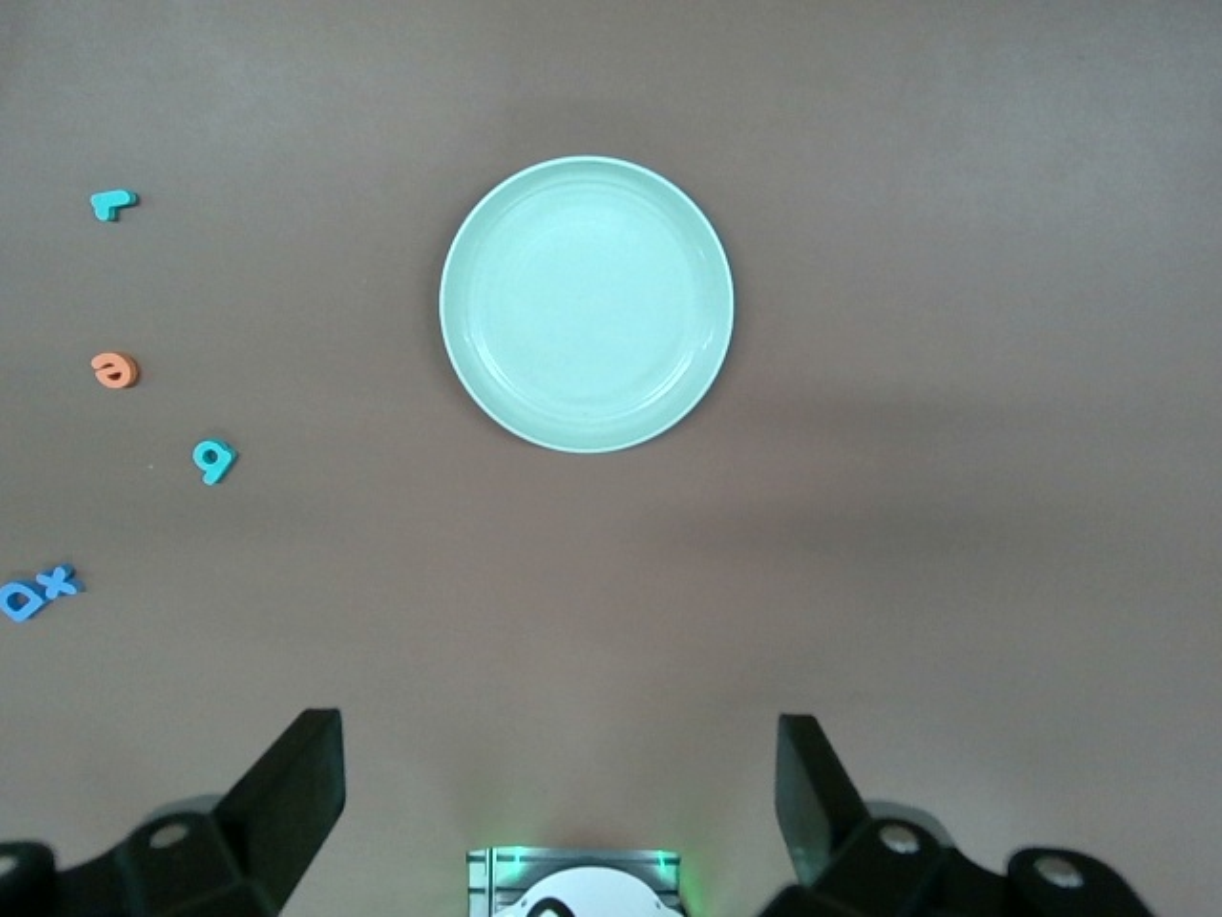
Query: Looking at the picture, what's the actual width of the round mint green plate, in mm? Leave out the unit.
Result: 196
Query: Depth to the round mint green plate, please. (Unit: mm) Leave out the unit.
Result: 515
